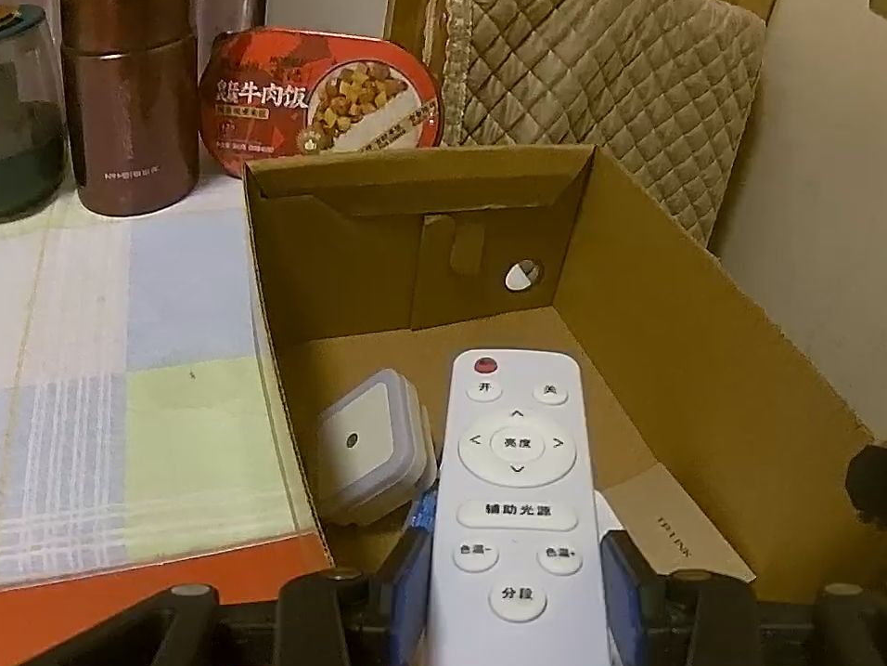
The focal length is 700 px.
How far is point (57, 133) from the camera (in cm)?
45.7
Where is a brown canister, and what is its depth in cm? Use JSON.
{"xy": [131, 85], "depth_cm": 41.9}
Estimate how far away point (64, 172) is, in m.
0.492
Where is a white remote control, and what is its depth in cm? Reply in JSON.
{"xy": [518, 522], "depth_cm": 15.2}
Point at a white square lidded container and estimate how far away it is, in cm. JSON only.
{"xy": [372, 452], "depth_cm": 31.4}
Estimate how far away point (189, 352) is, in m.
0.397
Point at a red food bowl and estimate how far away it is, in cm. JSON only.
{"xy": [321, 104], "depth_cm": 51.4}
